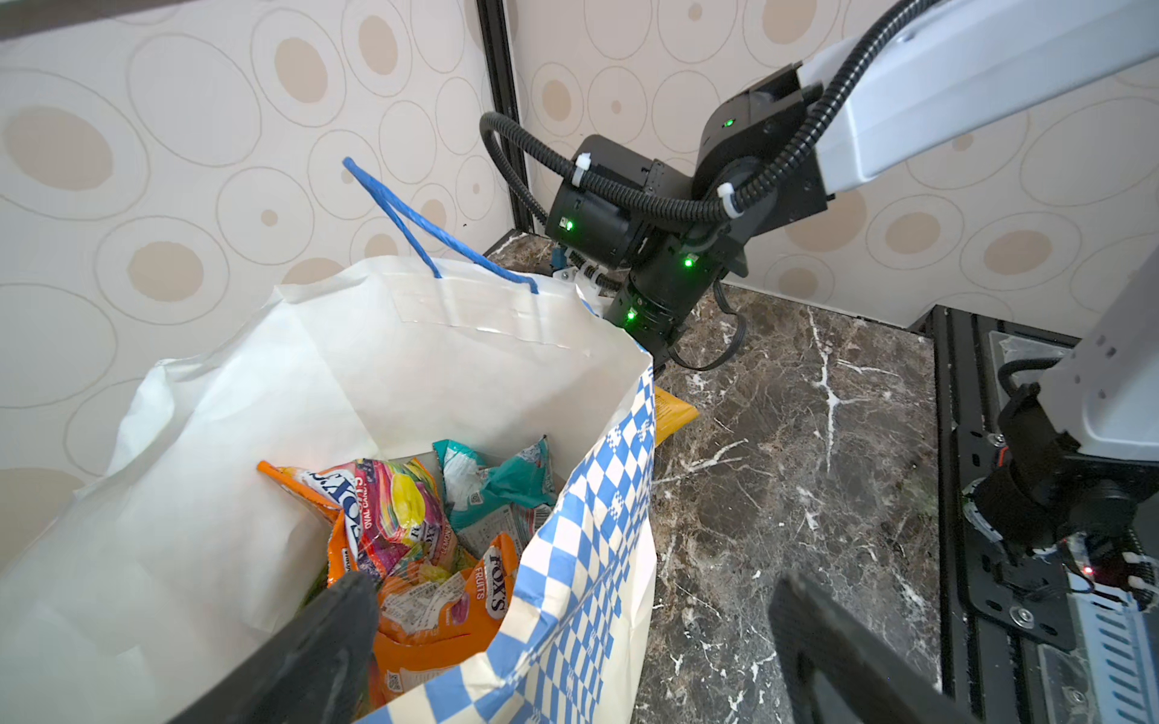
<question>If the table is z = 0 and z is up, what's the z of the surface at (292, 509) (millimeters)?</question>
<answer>123</answer>
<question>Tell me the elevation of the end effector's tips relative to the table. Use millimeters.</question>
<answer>310</answer>
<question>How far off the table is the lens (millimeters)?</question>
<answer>413</answer>
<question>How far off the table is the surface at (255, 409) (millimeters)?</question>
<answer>206</answer>
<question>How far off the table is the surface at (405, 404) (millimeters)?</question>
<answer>131</answer>
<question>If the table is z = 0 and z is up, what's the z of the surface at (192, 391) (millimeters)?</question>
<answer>246</answer>
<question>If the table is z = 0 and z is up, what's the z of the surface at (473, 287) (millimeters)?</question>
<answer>247</answer>
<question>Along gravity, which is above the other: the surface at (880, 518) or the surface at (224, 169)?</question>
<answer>surface at (224, 169)</answer>
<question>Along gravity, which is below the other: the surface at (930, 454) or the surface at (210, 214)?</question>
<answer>surface at (930, 454)</answer>
